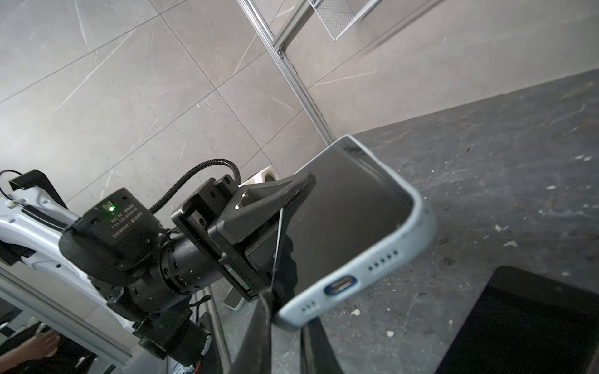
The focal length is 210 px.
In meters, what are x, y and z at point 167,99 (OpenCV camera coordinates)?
(-0.383, -0.265, 0.673)

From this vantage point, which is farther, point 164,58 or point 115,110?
point 164,58

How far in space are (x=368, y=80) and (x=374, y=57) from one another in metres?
0.068

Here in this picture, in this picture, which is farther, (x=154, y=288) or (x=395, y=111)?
(x=395, y=111)

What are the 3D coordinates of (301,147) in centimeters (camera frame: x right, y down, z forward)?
(6.4, -16.1, 90.1)

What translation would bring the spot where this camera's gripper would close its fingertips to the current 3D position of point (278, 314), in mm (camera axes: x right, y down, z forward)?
(-2, -4, -13)

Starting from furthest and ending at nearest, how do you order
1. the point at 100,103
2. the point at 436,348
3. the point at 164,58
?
the point at 164,58 > the point at 100,103 > the point at 436,348

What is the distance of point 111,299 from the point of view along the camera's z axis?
0.703ft

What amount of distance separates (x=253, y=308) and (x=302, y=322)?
16.33 inches

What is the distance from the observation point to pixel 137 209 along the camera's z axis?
19.9 centimetres

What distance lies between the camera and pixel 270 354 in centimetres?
6.9

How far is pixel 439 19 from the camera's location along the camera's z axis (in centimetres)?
45.0

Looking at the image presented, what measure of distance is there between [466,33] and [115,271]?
0.687 metres

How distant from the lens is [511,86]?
0.433 meters

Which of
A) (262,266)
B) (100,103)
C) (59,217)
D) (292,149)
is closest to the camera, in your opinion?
(262,266)

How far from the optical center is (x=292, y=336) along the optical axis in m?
0.332

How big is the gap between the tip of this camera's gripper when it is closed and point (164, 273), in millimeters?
146

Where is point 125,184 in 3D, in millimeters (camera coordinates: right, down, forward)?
(-481, -7, 629)

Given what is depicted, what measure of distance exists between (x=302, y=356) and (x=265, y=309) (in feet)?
0.066

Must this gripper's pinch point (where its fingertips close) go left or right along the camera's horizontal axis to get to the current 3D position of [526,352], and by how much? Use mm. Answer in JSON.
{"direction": "right", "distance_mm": 204}

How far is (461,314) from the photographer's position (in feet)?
0.733

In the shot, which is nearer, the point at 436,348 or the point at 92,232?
the point at 92,232

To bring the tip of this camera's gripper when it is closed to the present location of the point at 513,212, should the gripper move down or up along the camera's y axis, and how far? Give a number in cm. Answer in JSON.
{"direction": "up", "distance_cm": 2.1}

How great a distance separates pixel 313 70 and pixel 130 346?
1.042m

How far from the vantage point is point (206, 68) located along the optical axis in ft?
2.370

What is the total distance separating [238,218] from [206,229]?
3.2 cm

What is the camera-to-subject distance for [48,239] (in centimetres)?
24.7
